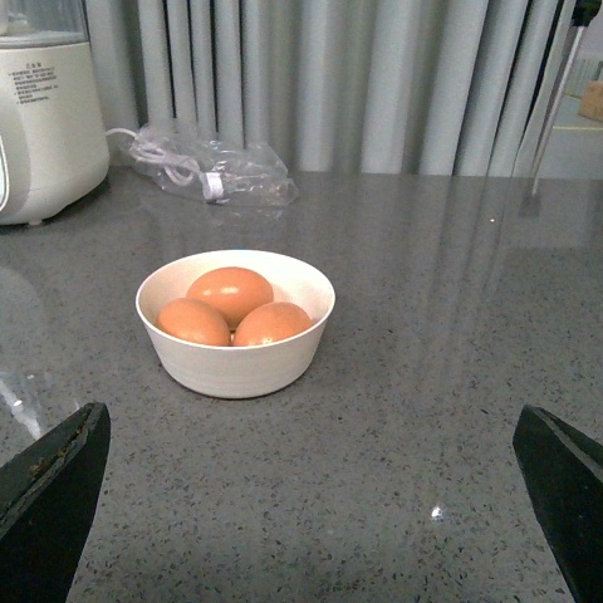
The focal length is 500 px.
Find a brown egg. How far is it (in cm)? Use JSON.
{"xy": [191, 320], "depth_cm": 28.4}
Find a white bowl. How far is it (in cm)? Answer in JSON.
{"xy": [207, 369], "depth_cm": 27.2}
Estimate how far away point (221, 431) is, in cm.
27.1
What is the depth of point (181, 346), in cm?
26.5
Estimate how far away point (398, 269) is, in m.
0.443
